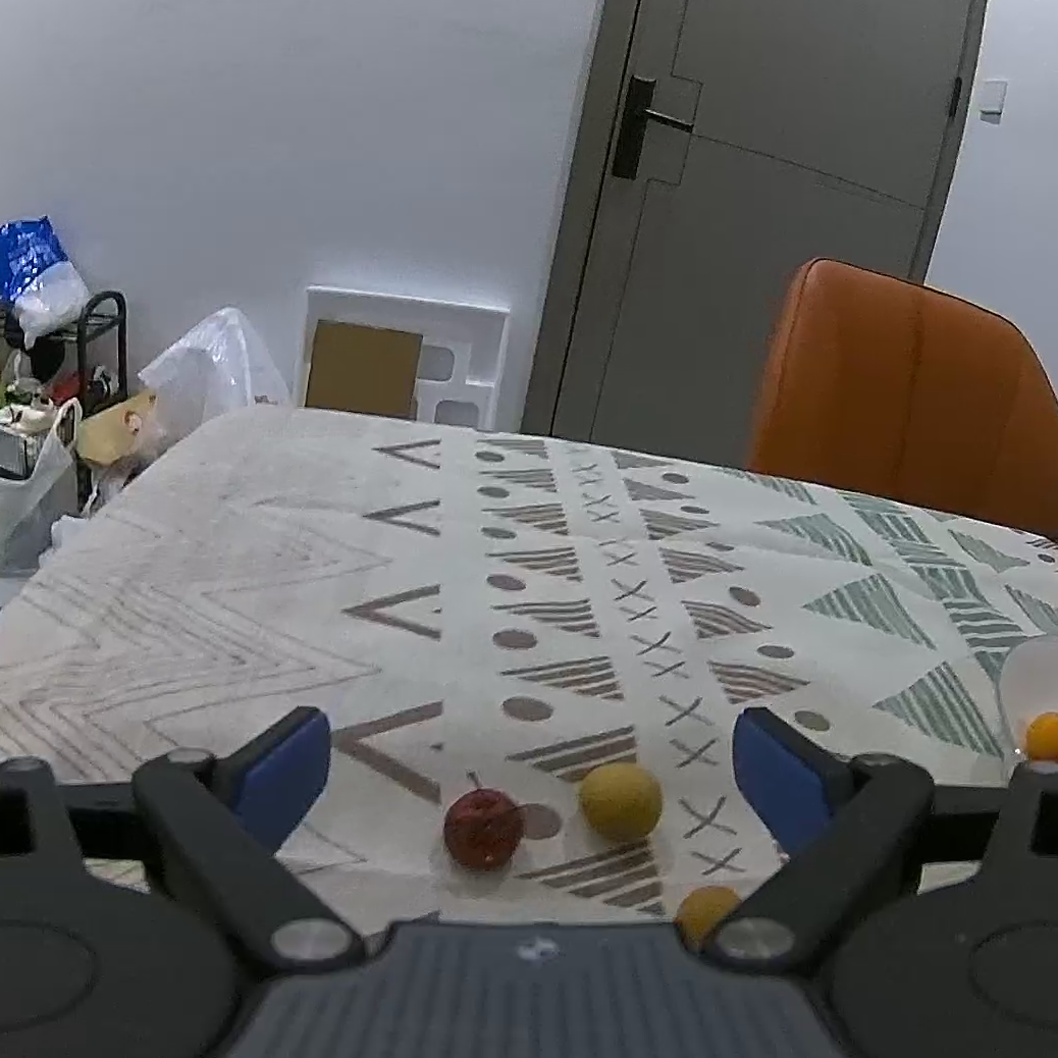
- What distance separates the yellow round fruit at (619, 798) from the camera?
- 23.4 cm.
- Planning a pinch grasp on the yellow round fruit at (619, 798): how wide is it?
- 2.7 cm.
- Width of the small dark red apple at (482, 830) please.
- 2.4 cm.
